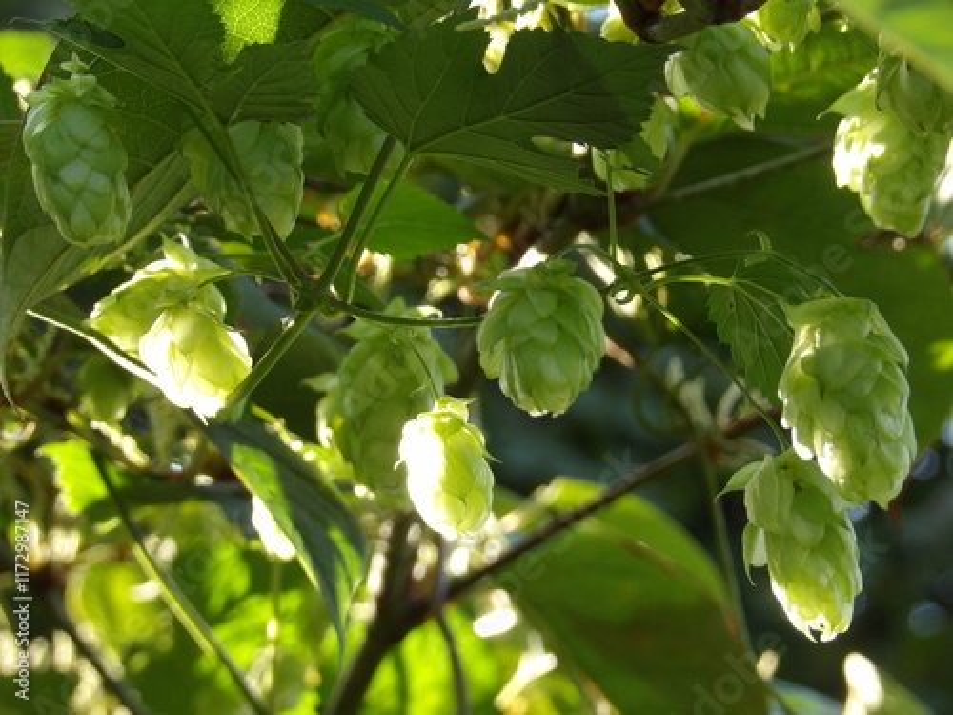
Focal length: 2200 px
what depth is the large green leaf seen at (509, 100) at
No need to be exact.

444 mm

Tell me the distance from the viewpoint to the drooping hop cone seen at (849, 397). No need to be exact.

420 mm

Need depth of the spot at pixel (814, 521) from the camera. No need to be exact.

455 mm

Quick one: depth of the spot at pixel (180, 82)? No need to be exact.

441 mm

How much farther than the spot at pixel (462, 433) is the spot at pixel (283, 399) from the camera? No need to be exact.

157 mm

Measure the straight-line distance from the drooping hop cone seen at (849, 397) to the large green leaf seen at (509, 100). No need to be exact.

91 mm

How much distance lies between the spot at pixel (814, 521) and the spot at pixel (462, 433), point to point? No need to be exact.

76 mm

